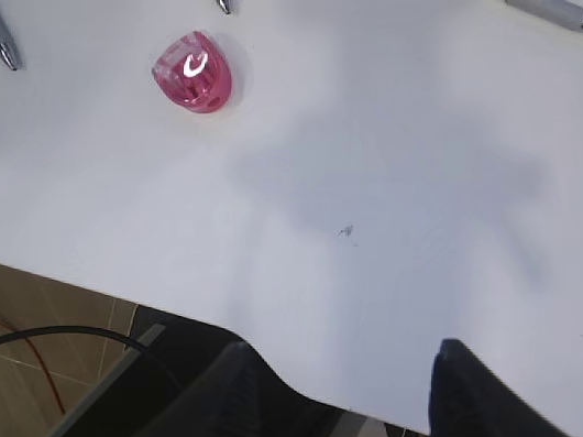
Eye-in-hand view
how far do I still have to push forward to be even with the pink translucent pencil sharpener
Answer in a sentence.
Along where the gripper points, the separation between its tips and the pink translucent pencil sharpener is 209 millimetres.
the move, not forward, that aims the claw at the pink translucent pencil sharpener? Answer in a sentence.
Lining the jaws up with the pink translucent pencil sharpener requires a translation of 76 millimetres to the left and 36 millimetres up.
